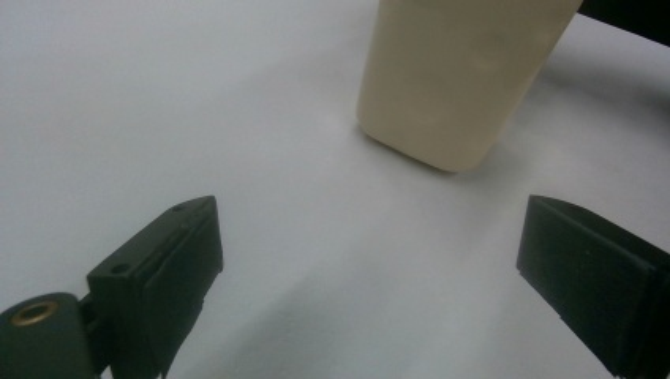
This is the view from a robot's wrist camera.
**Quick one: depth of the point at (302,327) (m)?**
0.132m.

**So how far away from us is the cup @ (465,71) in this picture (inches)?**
6.1in.

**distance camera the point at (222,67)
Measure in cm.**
24.8cm.

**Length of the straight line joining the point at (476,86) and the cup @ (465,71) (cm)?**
0.8cm.

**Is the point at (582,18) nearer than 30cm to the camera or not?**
No.

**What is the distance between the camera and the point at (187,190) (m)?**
0.168m.

